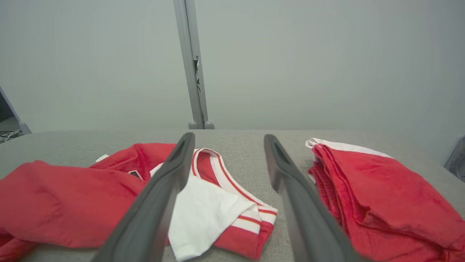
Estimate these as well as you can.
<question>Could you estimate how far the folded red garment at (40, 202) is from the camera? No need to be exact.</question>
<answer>19 centimetres.</answer>
